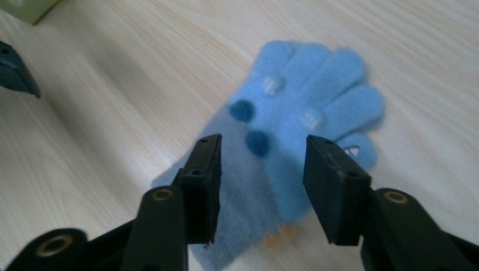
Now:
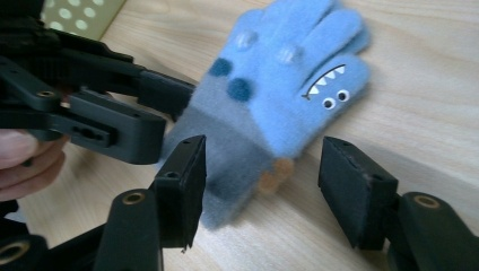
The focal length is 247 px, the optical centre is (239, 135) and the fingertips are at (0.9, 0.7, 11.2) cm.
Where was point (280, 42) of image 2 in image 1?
[307, 101]
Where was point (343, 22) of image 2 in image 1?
[368, 103]
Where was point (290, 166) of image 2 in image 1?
[294, 232]
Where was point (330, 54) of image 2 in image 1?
[349, 131]
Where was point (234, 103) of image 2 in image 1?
[250, 153]
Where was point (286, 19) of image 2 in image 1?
[316, 77]
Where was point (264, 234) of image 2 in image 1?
out of view
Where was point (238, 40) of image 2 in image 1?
[266, 85]
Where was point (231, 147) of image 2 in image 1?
[240, 199]
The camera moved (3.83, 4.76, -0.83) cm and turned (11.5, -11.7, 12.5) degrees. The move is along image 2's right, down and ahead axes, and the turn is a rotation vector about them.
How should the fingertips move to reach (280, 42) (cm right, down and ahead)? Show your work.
In image 1: (307, 101)
Lens distortion: small
Corrected for the turn = (307, 101) rotated by (-11.5, 11.7, -12.5) degrees = (359, 129)
Shift in y = 129 - 42 = 87 px
Pixels from centre = 129 - 135 = -6 px
Depth = (focal length * move down - pixels from centre * move ahead) / shift = (247 * 4.76 - (-6) * (-0.83)) / 87 = (1175.72 - 4.98) / 87 = 1170.74 / 87 = 13.5 cm
Right of the camera = (x - centre x) * depth / focal length = (280 - 239) * 13.5 / 247 = 2.2 cm
Down from the camera = (y - centre y) * depth / focal length = (42 - 135) * 13.5 / 247 = -5.1 cm
Offset = (right, down, depth) - fingertips = (2.2, -5.1, 13.5) - (0.9, 0.7, 11.2) = (1.3, -5.8, 2.3) cm
Between the fingers? no
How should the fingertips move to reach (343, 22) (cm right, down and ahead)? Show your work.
In image 1: (368, 103)
Lens distortion: small
Corrected for the turn = (368, 103) rotated by (-11.5, 11.7, -12.5) degrees = (431, 115)
Shift in y = 115 - 22 = 93 px
Pixels from centre = 115 - 135 = -20 px
Depth = (focal length * move down - pixels from centre * move ahead) / shift = (247 * 4.76 - (-20) * (-0.83)) / 93 = (1175.72 - 16.6) / 93 = 1159.12 / 93 = 12.5 cm
Right of the camera ~ 5.4 cm
Down from the camera ~ -5.8 cm
Offset = (right, down, depth) - fingertips = (5.4, -5.8, 12.5) - (0.9, 0.7, 11.2) = (4.5, -6.5, 1.3) cm
Between the fingers? no
